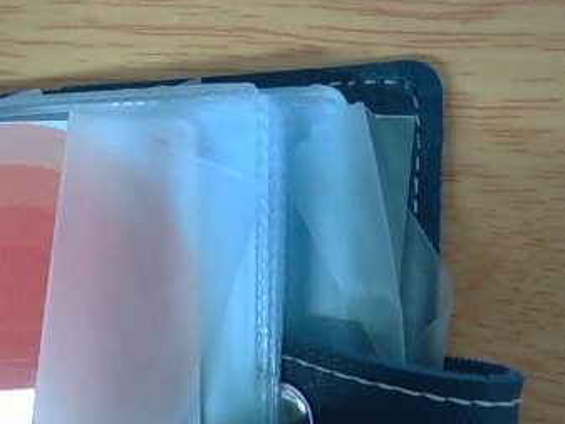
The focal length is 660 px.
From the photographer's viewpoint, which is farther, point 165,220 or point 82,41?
point 82,41

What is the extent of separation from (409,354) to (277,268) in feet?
0.076

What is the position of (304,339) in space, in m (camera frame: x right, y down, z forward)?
(0.003, 0.017, 0.088)

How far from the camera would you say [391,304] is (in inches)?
3.48

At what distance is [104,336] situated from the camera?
88 mm

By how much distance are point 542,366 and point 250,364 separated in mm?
40

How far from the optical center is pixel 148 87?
0.105 m

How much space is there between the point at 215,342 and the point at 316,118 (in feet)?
0.106

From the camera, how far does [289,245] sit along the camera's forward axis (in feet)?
0.294

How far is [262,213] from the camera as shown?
8.4 cm

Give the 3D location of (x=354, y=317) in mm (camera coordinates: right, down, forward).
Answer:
(9, 14, 88)

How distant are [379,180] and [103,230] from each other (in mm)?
38

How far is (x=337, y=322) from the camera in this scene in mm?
88

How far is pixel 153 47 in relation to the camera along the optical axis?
0.105 metres

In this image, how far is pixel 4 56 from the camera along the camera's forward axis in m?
0.111

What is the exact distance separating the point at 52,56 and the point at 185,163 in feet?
0.134

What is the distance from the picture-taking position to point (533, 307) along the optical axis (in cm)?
9.2

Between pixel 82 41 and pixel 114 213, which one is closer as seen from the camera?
pixel 114 213

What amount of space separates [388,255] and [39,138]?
0.165 ft

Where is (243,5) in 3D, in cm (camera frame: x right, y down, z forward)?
(-0.6, -3.1, 10.2)
